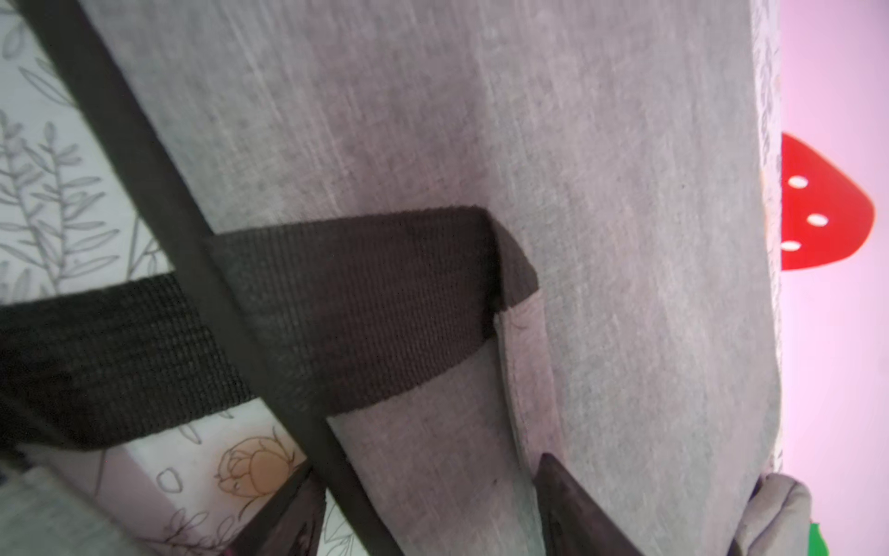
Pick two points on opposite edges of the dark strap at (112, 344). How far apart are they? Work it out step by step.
True size ≈ 3.4 cm
Opposite edges: (101, 289), (131, 438)
Apparent size = √((131 - 101)² + (438 - 289)²) = 152 px
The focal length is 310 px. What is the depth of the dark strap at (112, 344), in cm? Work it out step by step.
Depth = focal length × true size / apparent size = 310 × 3.4 / 152 = 6.9 cm
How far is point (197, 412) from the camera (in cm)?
8.1
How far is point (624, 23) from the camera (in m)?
0.121
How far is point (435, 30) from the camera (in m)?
0.084
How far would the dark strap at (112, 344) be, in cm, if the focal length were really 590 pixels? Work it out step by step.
Depth = focal length × true size / apparent size = 590 × 3.4 / 152 = 13.2 cm
